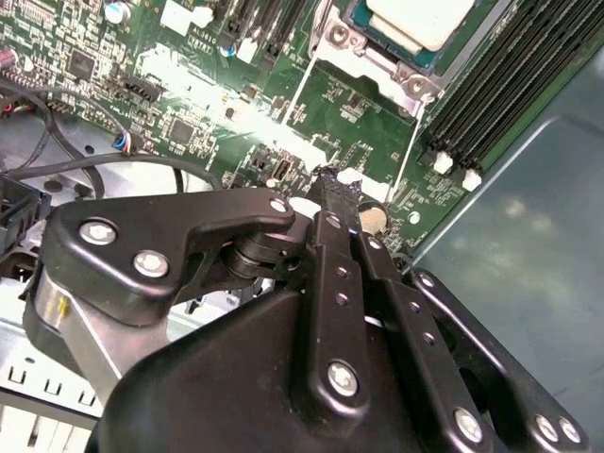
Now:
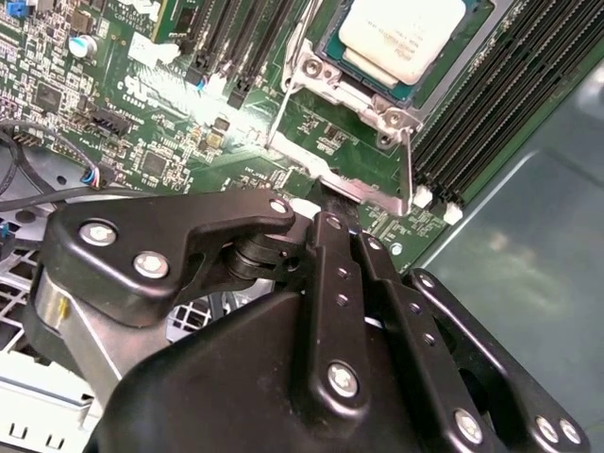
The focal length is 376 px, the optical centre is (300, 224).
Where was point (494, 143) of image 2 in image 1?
[513, 111]
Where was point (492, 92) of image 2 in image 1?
[512, 59]
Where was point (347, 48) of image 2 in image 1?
[374, 14]
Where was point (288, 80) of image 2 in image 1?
[314, 48]
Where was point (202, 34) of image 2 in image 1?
[233, 1]
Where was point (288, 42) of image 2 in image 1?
[316, 9]
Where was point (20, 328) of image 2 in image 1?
hidden
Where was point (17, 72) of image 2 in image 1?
[52, 39]
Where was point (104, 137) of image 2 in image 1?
[134, 104]
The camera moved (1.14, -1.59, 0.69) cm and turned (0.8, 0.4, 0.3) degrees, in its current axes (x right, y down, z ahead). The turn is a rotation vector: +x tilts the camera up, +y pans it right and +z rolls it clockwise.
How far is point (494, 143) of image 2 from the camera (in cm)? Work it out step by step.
In image 1: (513, 111)
Lens distortion: small
With the camera's turn undone = (513, 111) rotated by (-0.8, -0.4, -0.3) degrees = (508, 116)
Disparity in y = 116 − 143 = -27 px
Pixels from centre = 116 − 224 = -108 px
Depth = (focal length × move down − pixels from centre × move ahead) ÷ disparity = (376 × (-1.59) − (-108) × 0.69) ÷ (-27) = (-597.84 − (-74.52)) ÷ (-27) = -523.32 ÷ (-27) = 19.4 cm
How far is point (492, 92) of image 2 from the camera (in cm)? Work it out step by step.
In image 1: (512, 59)
Lens distortion: small
With the camera's turn undone = (512, 59) rotated by (-0.8, -0.4, -0.3) degrees = (506, 65)
Disparity in y = 65 − 92 = -27 px
Pixels from centre = 65 − 224 = -159 px
Depth = (focal length × move down − pixels from centre × move ahead) ÷ disparity = (376 × (-1.59) − (-159) × 0.69) ÷ (-27) = (-597.84 − (-109.71)) ÷ (-27) = -488.13 ÷ (-27) = 18.1 cm
